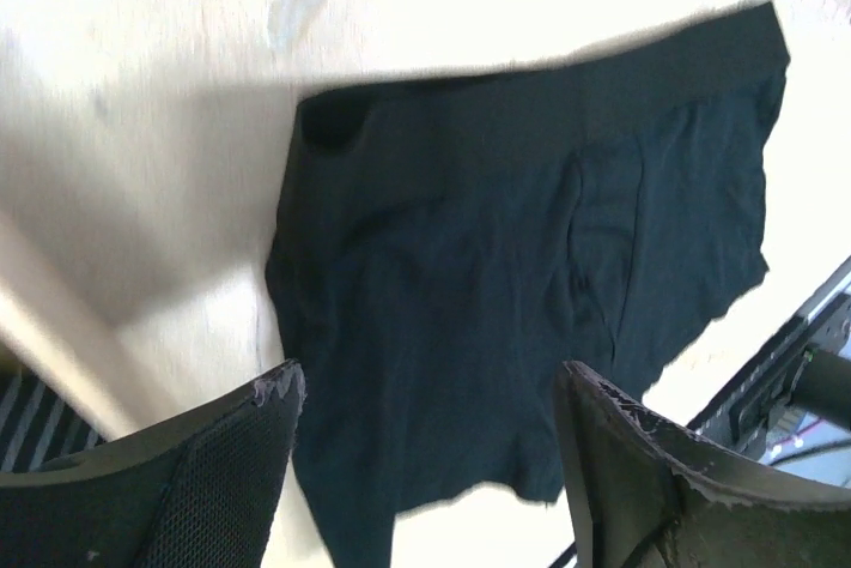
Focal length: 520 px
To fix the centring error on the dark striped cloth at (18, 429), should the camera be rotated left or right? left
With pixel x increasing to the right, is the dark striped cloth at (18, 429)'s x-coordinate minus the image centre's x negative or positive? negative
